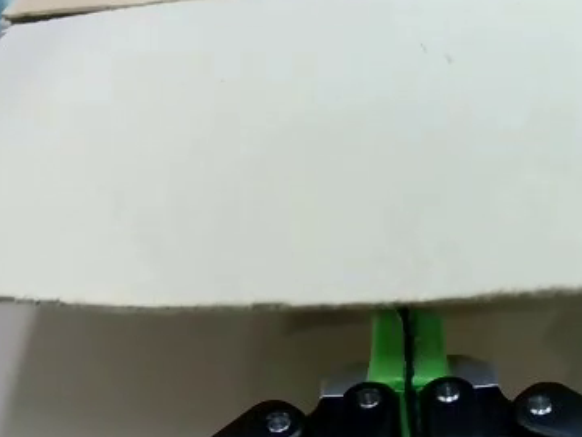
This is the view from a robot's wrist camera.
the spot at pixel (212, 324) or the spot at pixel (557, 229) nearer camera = The spot at pixel (557, 229).
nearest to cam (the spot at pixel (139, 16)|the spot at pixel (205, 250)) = The spot at pixel (205, 250).
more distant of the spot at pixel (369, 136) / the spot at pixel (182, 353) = The spot at pixel (182, 353).
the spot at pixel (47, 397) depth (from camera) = 23.1 cm.
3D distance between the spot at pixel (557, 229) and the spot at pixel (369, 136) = 5.1 cm.
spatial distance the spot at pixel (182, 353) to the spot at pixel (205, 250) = 12.1 cm.
